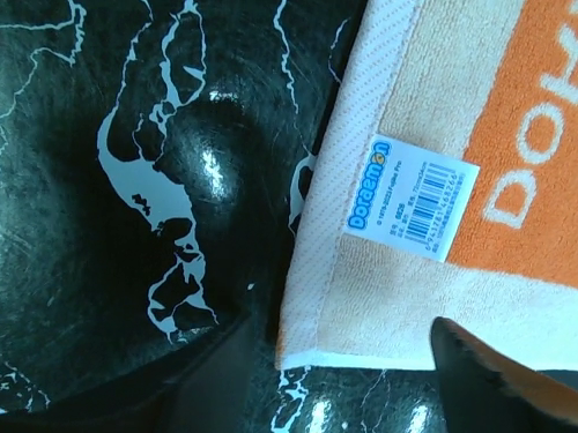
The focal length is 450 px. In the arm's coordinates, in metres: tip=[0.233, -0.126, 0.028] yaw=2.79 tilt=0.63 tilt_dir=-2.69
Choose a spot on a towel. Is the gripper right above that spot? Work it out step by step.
Towel: pixel (576, 95)
Where the gripper would land: (318, 304)
Gap right in the image ≈ 0.111 m
Gap up in the image ≈ 0.072 m
Image right, in the arm's axes = (cos(yaw), sin(yaw)) = (cos(2.79), sin(2.79)) = (-0.939, 0.344)
Image up, in the arm's axes = (-sin(yaw), cos(yaw)) = (-0.344, -0.939)
Move = gap right * image right + gap up * image up = 0.111 * (-0.939, 0.344) + 0.072 * (-0.344, -0.939) = (-0.129, -0.029) m
New position = tip + move = (0.233, -0.126) + (-0.129, -0.029) = (0.104, -0.155) m
Length of the move = sqrt((-0.129)^2 + (-0.029)^2) = 0.132 m
Lined up (within 0.02 m)? 0.132 >= 0.02, so no
